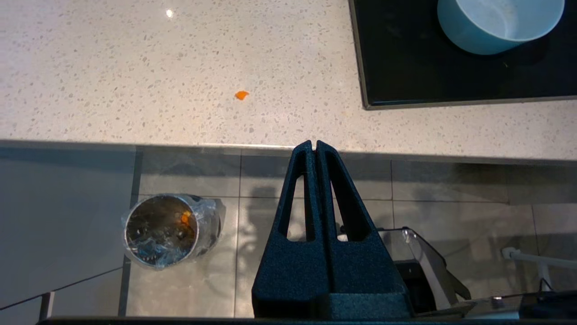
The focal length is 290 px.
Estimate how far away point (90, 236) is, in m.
0.745
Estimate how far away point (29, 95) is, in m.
0.276
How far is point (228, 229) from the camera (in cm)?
107.0
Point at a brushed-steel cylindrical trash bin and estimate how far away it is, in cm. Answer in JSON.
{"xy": [171, 231], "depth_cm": 87.7}
